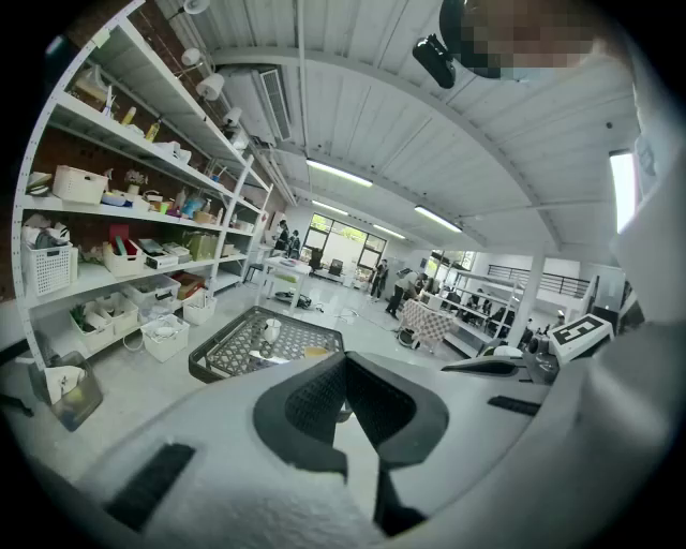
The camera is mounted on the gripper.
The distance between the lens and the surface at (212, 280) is 1750 mm.
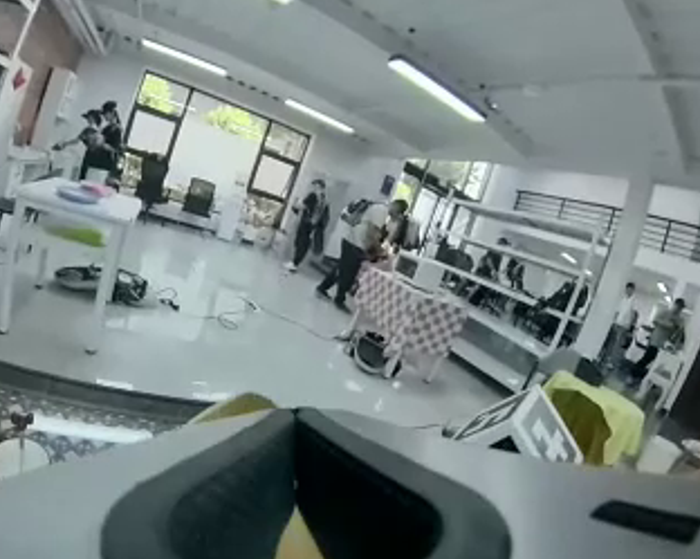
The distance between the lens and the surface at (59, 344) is 1421 mm.
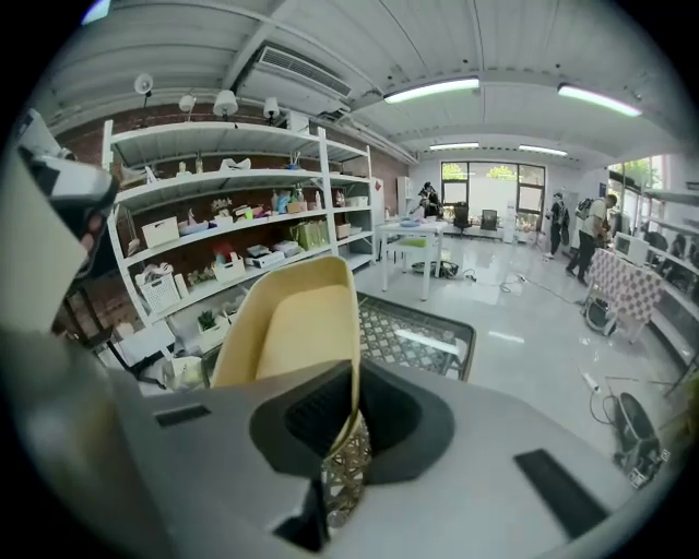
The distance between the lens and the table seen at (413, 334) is 462 mm.
